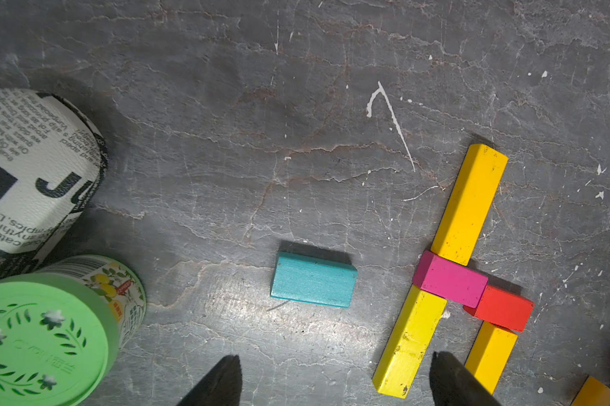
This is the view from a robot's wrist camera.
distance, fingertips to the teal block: 4.1 in.
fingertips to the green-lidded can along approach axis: 1.2 in.
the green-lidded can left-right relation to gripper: Left.
